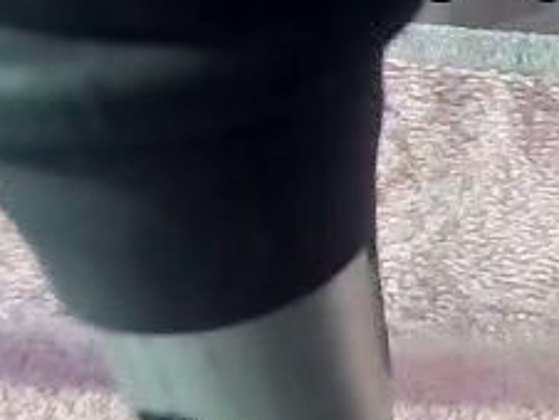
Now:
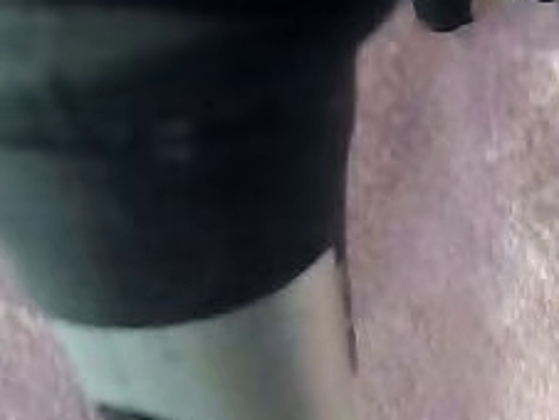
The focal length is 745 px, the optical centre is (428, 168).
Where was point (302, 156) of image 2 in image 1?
on the gripper
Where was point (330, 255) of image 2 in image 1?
on the gripper
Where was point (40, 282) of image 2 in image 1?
on the gripper
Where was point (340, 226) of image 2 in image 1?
on the gripper
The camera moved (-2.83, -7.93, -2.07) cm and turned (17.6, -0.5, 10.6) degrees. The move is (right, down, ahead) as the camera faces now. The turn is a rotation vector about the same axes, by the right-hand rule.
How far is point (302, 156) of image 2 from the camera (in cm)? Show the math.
Match in image 1: it moves with the camera, so can't triangulate
Depth by eye ≈ 6.7 cm
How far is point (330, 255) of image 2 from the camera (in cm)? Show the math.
Match in image 1: it moves with the camera, so can't triangulate
Depth by eye ≈ 7.7 cm
